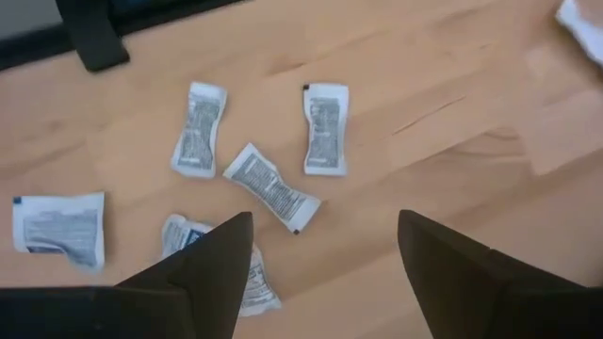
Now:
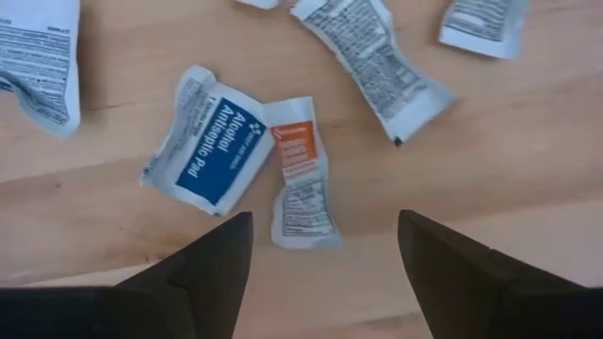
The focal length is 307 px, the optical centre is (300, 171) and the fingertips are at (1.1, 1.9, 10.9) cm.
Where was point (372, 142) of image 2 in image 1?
[283, 235]
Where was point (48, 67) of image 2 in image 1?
[84, 233]
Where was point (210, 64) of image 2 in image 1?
[181, 211]
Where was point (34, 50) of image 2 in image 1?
[76, 225]
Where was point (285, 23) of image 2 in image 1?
[221, 181]
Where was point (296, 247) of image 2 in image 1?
[252, 314]
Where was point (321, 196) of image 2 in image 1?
[261, 274]
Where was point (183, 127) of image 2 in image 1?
[169, 250]
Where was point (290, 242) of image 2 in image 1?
[248, 311]
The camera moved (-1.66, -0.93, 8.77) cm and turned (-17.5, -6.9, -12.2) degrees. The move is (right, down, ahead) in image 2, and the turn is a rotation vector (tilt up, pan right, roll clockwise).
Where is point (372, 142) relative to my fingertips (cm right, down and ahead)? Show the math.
Same point in image 1: (283, 235)
Lens distortion: small
With the camera's turn undone = (283, 235) rotated by (17.5, 6.9, 12.2) degrees = (317, 140)
Disparity in x = 317 - 372 = -55 px
Pixels from centre = 317 - 300 = 17 px
Depth = (focal length × move right - pixels from centre × move ahead) / disparity = (307 × (-1.66) - 17 × 8.77) / (-55) = (-509.62 - 149.09) / (-55) = -658.71 / (-55) = 12.0 cm
Right of the camera = (x - centre x) × depth / focal length = (372 - 300) × 12.0 / 307 = 2.8 cm
Down from the camera = (y - centre y) × depth / focal length = (142 - 171) × 12.0 / 307 = -1.1 cm
From the fingertips = (right, down, depth) - fingertips = (2.8, -1.1, 12.0) - (1.1, 1.9, 10.9) = (1.7, -3.0, 1.1) cm
Between the fingers? no
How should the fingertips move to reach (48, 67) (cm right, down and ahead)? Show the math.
Same point in image 1: (84, 233)
Lens distortion: small
With the camera's turn undone = (84, 233) rotated by (17.5, 6.9, 12.2) degrees = (136, 98)
Disparity in x = 136 - 48 = 88 px
Pixels from centre = 136 - 300 = -164 px
Depth = (focal length × move right - pixels from centre × move ahead) / disparity = (307 × (-1.66) - (-164) × 8.77) / 88 = (-509.62 - (-1438.28)) / 88 = 928.66 / 88 = 10.6 cm
Right of the camera = (x - centre x) × depth / focal length = (48 - 300) × 10.6 / 307 = -8.7 cm
Down from the camera = (y - centre y) × depth / focal length = (67 - 171) × 10.6 / 307 = -3.6 cm
From the fingertips = (right, down, depth) - fingertips = (-8.7, -3.6, 10.6) - (1.1, 1.9, 10.9) = (-9.8, -5.5, -0.3) cm
Between the fingers? no
